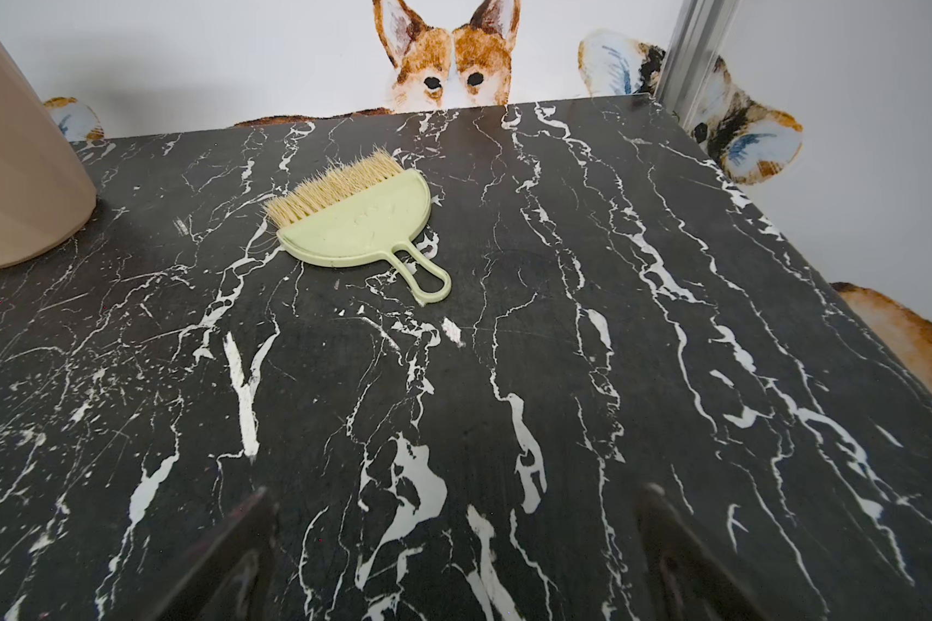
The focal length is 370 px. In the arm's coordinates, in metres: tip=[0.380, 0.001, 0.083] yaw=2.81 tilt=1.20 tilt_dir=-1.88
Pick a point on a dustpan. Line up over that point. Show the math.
Dustpan: at (358, 225)
Going straight down, the gripper lands at: (469, 560)
Gap right in the image ≈ -0.080 m
Gap up in the image ≈ 0.190 m
Image right, in the arm's axes = (cos(yaw), sin(yaw)) = (cos(2.81), sin(2.81)) = (-0.946, 0.326)
Image up, in the arm's axes = (-sin(yaw), cos(yaw)) = (-0.326, -0.946)
Move = gap right * image right + gap up * image up = -0.080 * (-0.946, 0.326) + 0.190 * (-0.326, -0.946) = (0.014, -0.206) m
Goal = tip + move = (0.380, 0.001) + (0.014, -0.206) = (0.394, -0.205) m
Length of the move = sqrt(0.014^2 + (-0.206)^2) = 0.206 m
Lined up already (within 0.02 m)? 0.206 >= 0.02, so no
